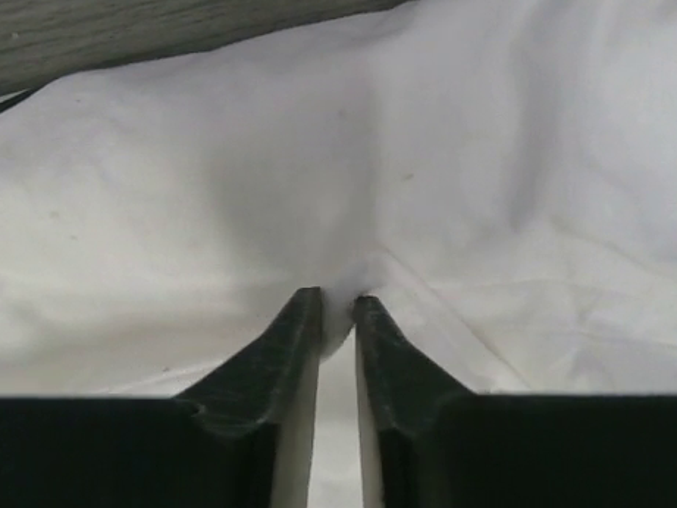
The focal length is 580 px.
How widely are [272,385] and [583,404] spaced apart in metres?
0.06

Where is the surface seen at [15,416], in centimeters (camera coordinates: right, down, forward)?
(-1.9, 1.0, 3.4)

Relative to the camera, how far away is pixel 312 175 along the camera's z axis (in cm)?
15.5

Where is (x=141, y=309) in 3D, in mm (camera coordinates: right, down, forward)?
(-58, 16, 170)

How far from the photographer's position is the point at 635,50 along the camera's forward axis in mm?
137

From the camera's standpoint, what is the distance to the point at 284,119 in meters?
0.15

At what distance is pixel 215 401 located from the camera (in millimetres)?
78

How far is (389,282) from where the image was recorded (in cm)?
16.4

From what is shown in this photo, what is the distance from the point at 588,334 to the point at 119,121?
5.57 inches

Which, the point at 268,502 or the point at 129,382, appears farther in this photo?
the point at 129,382

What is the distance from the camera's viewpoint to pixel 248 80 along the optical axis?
0.15 m

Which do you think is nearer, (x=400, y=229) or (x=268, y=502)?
(x=268, y=502)

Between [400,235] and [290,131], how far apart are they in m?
0.04

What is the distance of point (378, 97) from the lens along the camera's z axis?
0.485ft

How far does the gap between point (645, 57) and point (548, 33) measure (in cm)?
2.5

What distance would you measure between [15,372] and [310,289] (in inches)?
4.18

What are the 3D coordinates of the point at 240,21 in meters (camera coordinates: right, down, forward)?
(-0.026, -0.062, 0.153)

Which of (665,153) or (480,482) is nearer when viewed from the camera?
(480,482)

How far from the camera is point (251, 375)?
9.0cm

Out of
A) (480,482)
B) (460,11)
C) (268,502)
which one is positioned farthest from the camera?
(460,11)

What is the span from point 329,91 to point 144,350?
0.312ft

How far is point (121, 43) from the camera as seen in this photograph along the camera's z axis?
0.519ft

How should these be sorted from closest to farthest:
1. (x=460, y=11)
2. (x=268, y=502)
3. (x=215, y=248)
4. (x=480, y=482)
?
(x=480, y=482), (x=268, y=502), (x=460, y=11), (x=215, y=248)
